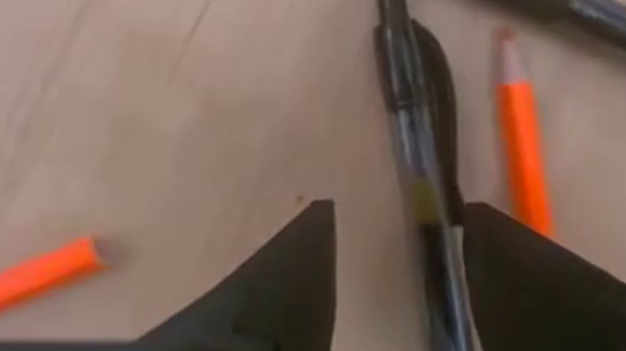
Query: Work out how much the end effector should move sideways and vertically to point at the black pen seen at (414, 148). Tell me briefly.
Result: 0.5 cm right and 1.3 cm up, then it's aligned.
